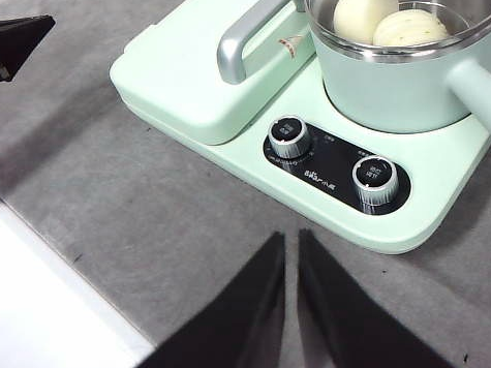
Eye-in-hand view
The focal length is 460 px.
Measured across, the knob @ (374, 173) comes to 3 centimetres.
